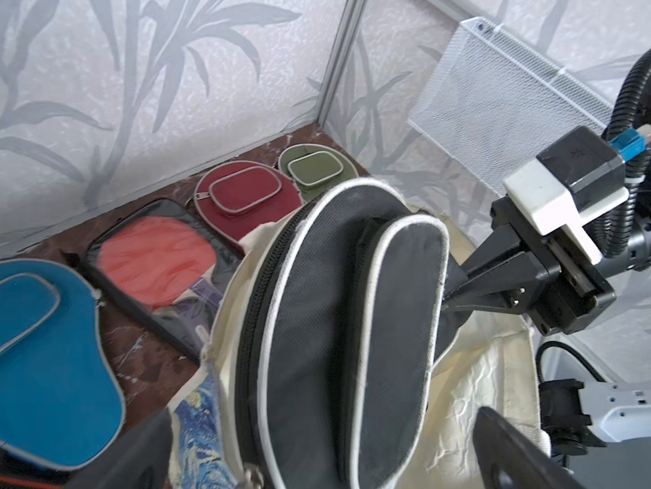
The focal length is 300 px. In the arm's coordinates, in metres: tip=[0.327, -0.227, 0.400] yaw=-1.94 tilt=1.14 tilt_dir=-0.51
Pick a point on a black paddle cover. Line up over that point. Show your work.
Black paddle cover: at (337, 311)
Where the gripper would land: (296, 440)
Error right in the picture ≈ 0.013 m
Error up in the picture ≈ 0.048 m
Picture right, in the arm's axes = (cos(yaw), sin(yaw)) = (cos(-1.94), sin(-1.94)) = (-0.361, -0.933)
Picture up, in the arm's axes = (-sin(yaw), cos(yaw)) = (0.933, -0.361)
Move = error right × picture right + error up × picture up = 0.013 × (-0.361, -0.933) + 0.048 × (0.933, -0.361) = (0.040, -0.029) m
Goal = tip + move = (0.327, -0.227) + (0.040, -0.029) = (0.367, -0.256) m
Distance to move = √(0.040² + (-0.029)²) = 0.049 m
Lined up before moving (within 0.02 m)? 0.049 ≥ 0.02, so no
